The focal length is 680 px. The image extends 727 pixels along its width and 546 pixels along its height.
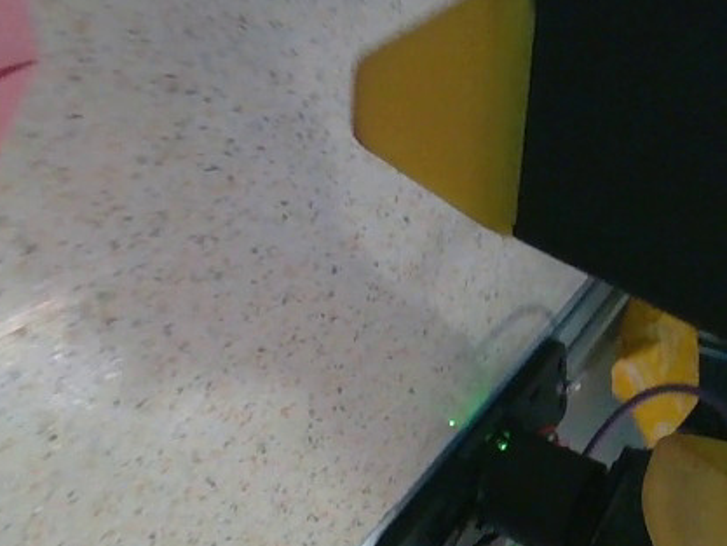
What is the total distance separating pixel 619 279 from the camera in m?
0.088

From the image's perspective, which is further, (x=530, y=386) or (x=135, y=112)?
(x=530, y=386)

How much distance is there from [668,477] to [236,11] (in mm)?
181

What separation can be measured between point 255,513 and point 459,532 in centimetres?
17.5

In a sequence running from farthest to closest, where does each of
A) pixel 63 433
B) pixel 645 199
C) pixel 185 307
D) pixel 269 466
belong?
pixel 269 466
pixel 185 307
pixel 63 433
pixel 645 199

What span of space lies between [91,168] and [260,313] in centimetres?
9.1

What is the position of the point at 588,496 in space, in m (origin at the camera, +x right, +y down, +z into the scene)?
(0.119, 0.119, 0.385)

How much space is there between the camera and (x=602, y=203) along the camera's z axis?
87 mm

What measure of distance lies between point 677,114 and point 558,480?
1.139ft

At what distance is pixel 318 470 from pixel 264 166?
145 mm

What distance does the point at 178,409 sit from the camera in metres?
0.235

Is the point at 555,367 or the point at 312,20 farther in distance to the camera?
the point at 555,367

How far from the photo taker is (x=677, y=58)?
0.080 meters

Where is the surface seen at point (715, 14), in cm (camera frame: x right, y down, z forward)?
(3.9, -2.9, 7.8)

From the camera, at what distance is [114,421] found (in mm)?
215

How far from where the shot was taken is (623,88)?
0.083 metres

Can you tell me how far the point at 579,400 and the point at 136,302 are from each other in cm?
41.8

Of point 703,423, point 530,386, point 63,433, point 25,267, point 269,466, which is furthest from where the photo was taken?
point 703,423

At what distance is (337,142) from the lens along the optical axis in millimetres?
267

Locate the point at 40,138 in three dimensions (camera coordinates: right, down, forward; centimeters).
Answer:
(-8.7, -3.6, 17.2)

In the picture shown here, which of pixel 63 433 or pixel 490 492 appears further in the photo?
pixel 490 492

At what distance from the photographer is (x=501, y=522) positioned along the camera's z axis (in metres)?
0.407

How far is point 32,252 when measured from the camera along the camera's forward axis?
179 mm
